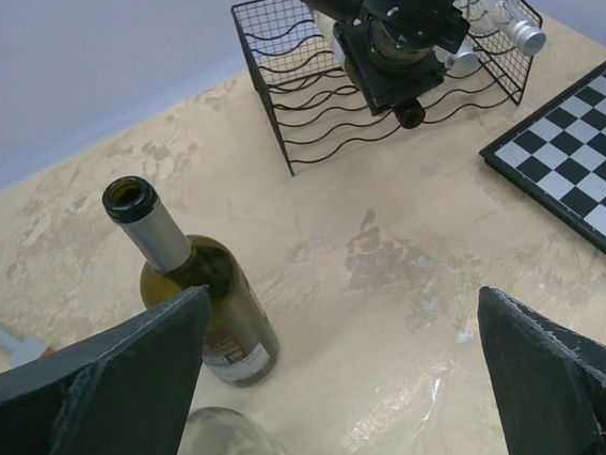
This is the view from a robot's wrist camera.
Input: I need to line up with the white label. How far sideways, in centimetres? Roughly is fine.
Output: left by 12cm
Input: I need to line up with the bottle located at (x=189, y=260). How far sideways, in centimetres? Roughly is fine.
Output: left by 12cm
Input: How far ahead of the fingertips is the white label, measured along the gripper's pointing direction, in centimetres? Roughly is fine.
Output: roughly 10cm
